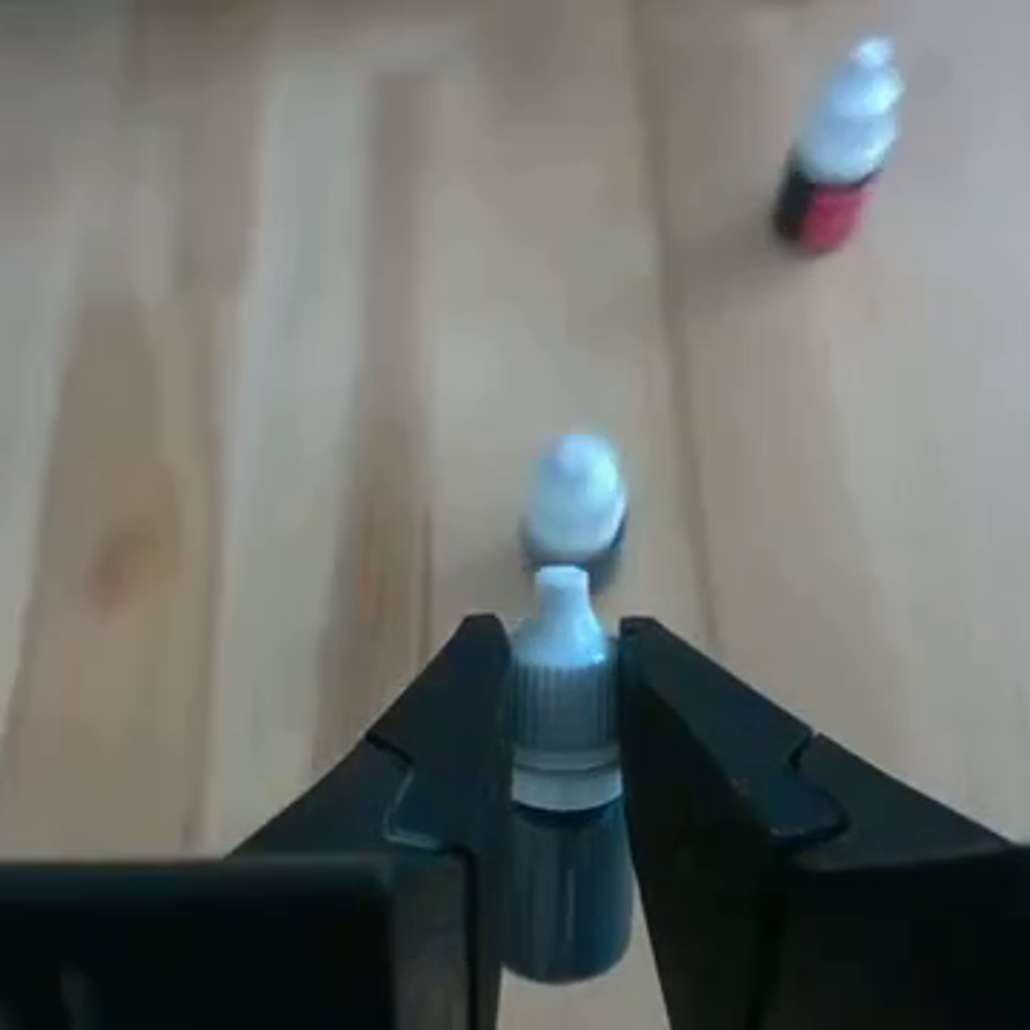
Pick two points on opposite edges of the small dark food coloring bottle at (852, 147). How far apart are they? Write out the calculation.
Real size ≈ 1.8 cm
Opposite edges: (801, 125), (882, 161)
Apparent size = √((882 − 801)² + (161 − 125)²) = 89 px
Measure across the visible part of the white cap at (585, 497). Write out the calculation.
Real size ≈ 1.6 cm
Opposite edges: (530, 497), (625, 497)
Apparent size = 625 − 530 = 95 px
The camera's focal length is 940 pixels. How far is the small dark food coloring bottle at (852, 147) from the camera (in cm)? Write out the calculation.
Distance from the camera = focal length × real size ÷ apparent size = 940 × 1.8 ÷ 89 = 19.0 cm
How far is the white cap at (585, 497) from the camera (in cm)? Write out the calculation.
Distance from the camera = focal length × real size ÷ apparent size = 940 × 1.6 ÷ 95 = 15.8 cm
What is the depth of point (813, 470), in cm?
19.3
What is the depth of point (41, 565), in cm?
20.0
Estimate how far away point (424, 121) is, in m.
0.240
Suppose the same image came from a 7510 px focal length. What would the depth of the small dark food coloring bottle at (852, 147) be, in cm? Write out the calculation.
Distance from the camera = focal length × real size ÷ apparent size = 7510 × 1.8 ÷ 89 = 151.9 cm
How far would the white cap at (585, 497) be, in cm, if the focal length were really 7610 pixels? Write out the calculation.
Distance from the camera = focal length × real size ÷ apparent size = 7610 × 1.6 ÷ 95 = 128.2 cm
